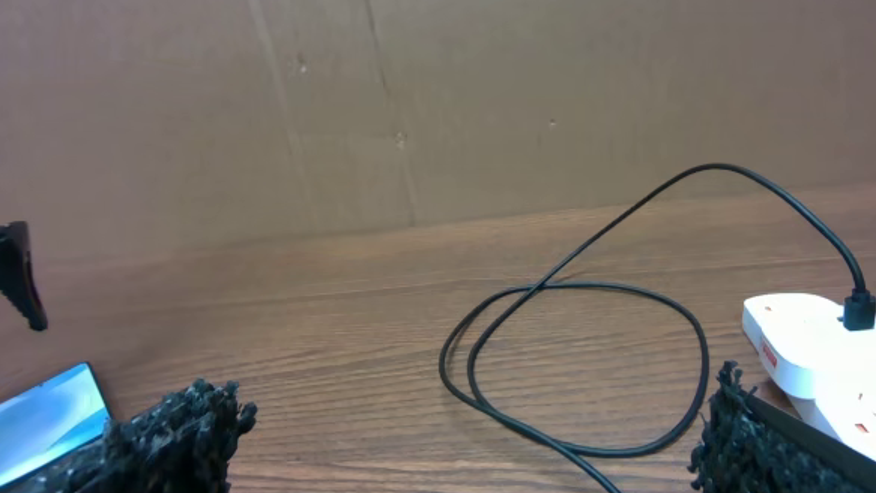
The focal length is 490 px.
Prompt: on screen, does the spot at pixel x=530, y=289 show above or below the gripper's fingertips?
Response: Above

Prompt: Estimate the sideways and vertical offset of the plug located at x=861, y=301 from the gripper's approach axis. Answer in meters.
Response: Right by 0.21 meters, then down by 0.07 meters

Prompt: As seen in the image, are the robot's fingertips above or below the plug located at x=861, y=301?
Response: Below

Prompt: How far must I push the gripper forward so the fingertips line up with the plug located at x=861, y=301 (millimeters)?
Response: 154 millimeters

